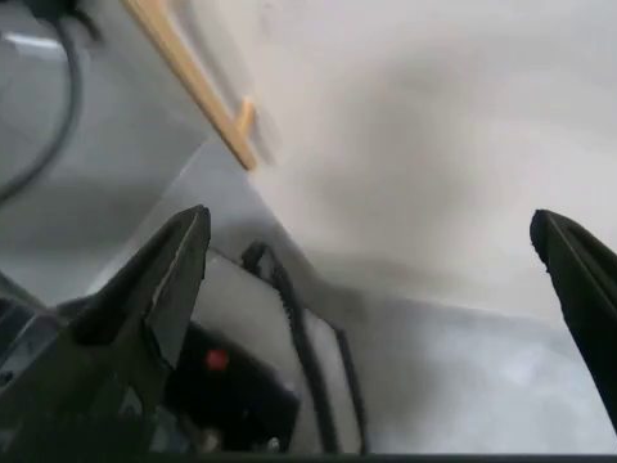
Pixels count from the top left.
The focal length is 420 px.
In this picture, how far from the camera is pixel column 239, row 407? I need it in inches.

22.1

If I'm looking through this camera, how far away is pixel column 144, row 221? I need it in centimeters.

98.7

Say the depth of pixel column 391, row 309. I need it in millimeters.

783

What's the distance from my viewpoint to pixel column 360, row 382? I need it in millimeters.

761

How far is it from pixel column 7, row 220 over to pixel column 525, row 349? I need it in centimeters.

90.9

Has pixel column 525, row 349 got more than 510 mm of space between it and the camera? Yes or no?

Yes.

